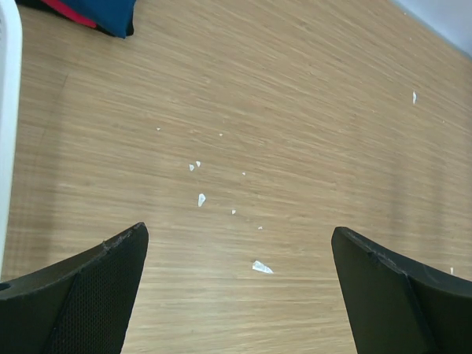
How far are the gripper fingertips from the white perforated basket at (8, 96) (cm)? Round it. Just the number.
20
